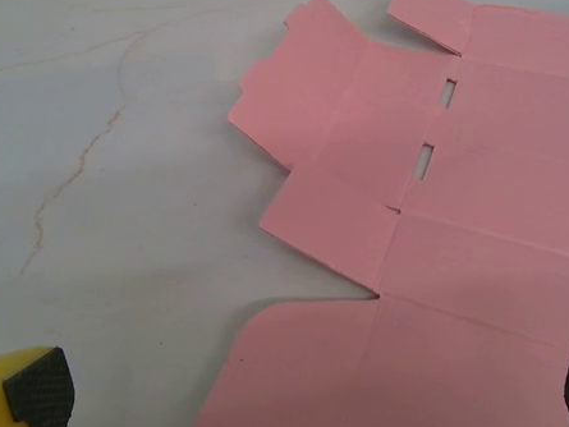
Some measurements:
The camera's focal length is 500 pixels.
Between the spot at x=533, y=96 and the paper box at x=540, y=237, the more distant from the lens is the spot at x=533, y=96.
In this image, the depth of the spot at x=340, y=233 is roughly 18.6 centimetres.
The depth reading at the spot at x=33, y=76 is 28.1 centimetres.
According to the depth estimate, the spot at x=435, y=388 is 15.5 centimetres from the camera.
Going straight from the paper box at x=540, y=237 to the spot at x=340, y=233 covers 7.4 centimetres.
